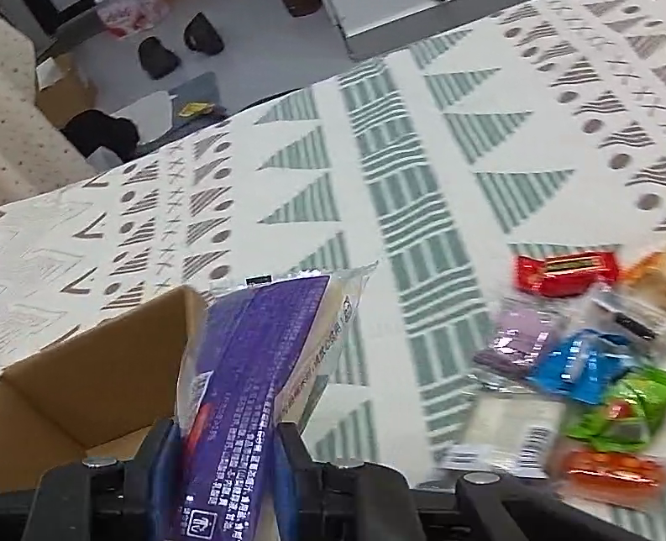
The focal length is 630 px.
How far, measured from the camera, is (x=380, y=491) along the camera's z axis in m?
0.091

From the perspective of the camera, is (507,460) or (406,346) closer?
(507,460)

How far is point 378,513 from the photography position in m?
0.083

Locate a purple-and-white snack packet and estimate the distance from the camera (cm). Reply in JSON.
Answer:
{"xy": [258, 367], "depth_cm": 14.4}

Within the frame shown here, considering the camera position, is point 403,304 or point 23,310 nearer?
point 403,304

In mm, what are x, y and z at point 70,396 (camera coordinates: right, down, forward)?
(-167, 82, 372)

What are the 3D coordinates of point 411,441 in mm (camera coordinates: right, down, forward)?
(45, 94, 338)

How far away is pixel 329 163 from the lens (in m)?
0.555

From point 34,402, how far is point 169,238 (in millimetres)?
233

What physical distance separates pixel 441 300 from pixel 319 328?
0.848 ft

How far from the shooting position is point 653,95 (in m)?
0.446

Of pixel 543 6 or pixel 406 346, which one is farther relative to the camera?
pixel 543 6

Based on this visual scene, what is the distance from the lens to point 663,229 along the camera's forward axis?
36.6 centimetres

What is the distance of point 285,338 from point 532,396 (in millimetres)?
208

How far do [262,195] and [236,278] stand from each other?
0.325 ft

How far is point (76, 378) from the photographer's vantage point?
0.362m

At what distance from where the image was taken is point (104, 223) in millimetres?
633

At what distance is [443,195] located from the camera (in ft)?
1.527
